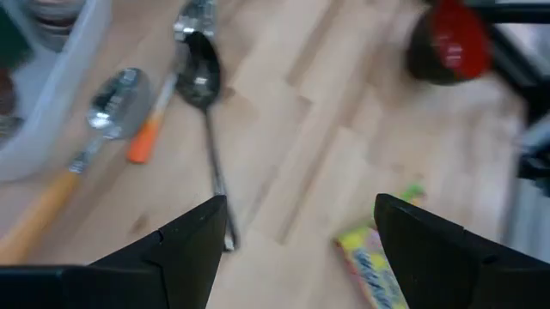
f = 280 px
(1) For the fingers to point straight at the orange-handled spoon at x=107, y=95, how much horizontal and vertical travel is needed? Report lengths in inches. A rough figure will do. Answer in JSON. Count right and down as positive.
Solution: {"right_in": -6, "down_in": -1}
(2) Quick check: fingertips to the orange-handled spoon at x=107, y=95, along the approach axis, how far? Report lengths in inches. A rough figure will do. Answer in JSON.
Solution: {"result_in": 5}
